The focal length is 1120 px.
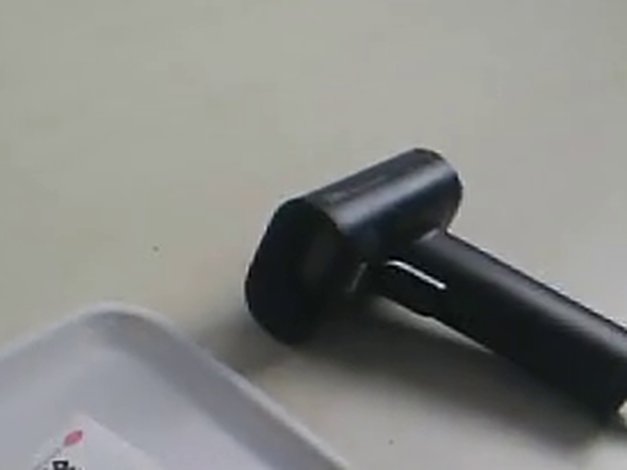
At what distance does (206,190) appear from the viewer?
0.555 metres

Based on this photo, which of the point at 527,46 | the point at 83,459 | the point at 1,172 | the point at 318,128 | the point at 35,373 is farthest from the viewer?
the point at 527,46

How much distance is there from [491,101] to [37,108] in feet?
0.880

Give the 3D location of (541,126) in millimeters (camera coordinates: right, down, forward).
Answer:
(129, -62, 670)

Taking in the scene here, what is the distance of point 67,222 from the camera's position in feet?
1.681

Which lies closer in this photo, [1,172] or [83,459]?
[83,459]

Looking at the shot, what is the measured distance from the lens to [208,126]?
0.605 m

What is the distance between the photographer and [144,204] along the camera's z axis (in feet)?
1.758

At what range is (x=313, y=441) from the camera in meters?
0.422

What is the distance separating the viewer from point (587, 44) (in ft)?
2.541

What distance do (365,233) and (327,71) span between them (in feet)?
0.840

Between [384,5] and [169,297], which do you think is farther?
[384,5]

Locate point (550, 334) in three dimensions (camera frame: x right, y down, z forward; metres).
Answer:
(0.093, 0.040, 0.465)

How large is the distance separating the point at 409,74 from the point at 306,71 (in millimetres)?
65

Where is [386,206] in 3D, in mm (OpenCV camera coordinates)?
(29, -11, 455)

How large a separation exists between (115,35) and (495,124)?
0.228 meters

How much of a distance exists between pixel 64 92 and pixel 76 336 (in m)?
0.204

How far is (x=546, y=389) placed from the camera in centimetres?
48.5

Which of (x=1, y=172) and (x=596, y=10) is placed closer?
(x=1, y=172)

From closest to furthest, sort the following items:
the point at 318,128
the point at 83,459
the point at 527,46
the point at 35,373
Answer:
1. the point at 83,459
2. the point at 35,373
3. the point at 318,128
4. the point at 527,46

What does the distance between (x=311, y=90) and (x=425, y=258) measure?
0.210m

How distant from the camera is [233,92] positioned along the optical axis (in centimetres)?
63.9

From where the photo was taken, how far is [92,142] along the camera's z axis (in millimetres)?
569
